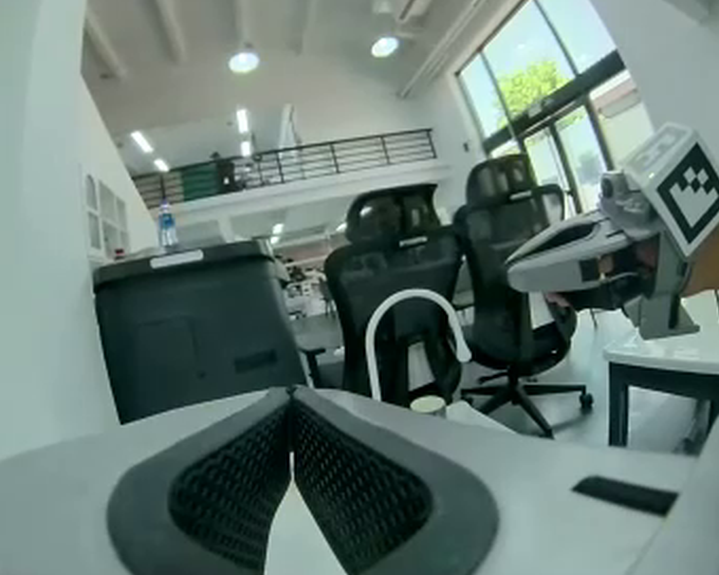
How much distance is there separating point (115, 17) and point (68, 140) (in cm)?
580.5

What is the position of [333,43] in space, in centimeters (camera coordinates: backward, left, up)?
(-539.0, 30.4, 494.0)

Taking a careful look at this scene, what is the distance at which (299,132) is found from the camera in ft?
18.84

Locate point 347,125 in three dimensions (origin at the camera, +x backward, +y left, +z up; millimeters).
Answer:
(-6131, 131, 3329)

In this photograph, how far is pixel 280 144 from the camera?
5.76 meters

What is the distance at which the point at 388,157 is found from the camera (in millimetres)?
6634

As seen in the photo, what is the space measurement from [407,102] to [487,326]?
6.83 m

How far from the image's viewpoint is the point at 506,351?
4.204 ft

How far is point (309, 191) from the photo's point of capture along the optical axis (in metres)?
6.02

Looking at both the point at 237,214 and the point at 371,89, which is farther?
the point at 371,89

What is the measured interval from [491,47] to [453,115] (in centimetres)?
159.1

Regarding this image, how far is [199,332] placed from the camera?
0.75 m

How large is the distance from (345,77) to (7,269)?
7143 millimetres

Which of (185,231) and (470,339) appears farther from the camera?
(185,231)

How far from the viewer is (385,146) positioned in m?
6.59

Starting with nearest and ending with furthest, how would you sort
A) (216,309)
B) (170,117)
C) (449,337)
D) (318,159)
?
(216,309) < (449,337) < (170,117) < (318,159)

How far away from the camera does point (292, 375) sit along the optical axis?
0.87 metres

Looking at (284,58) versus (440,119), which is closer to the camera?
(284,58)

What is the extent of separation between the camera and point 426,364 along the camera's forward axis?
113.8 centimetres

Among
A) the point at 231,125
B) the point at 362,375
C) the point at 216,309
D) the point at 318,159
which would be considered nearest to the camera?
the point at 216,309

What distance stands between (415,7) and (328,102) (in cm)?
249.6

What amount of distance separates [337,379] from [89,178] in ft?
6.69

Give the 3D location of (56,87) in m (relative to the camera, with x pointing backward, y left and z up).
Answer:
(-0.422, 0.675, 0.444)
